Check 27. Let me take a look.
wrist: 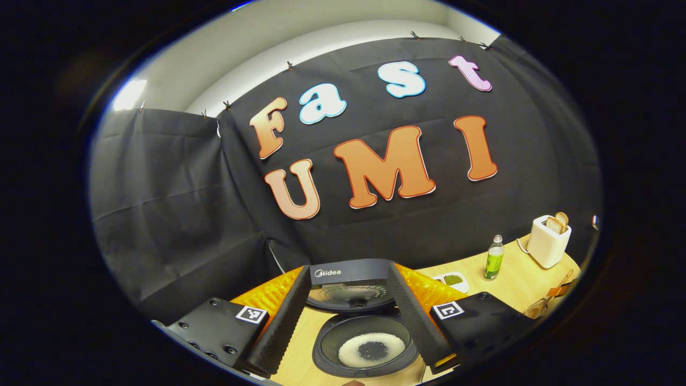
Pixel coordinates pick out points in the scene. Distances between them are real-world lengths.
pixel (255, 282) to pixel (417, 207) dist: 0.965 metres
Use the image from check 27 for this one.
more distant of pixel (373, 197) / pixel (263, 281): pixel (263, 281)
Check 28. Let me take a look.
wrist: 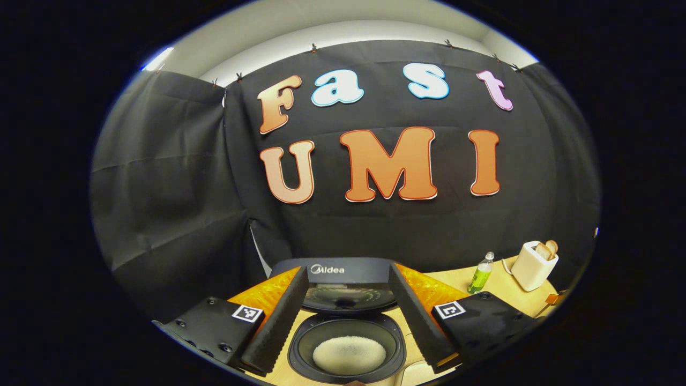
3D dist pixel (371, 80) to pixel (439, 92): 0.298 metres
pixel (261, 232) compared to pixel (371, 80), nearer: pixel (371, 80)
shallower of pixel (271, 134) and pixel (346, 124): pixel (346, 124)
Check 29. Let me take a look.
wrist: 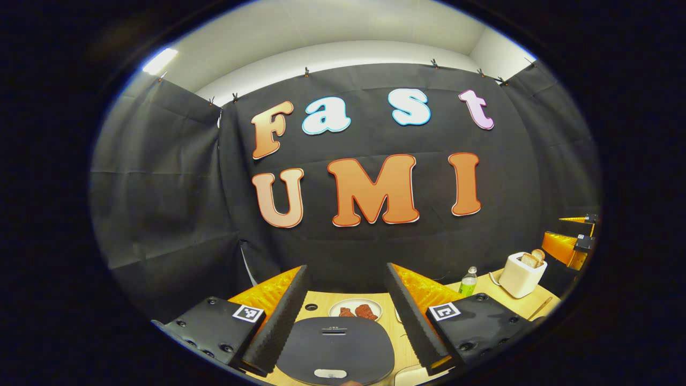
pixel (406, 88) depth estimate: 0.651 metres
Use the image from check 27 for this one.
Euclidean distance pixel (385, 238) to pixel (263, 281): 0.773 metres
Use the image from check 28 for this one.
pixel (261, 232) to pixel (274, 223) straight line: 0.129 metres
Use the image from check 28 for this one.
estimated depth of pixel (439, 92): 0.504 metres
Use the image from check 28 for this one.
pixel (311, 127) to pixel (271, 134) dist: 0.247 metres
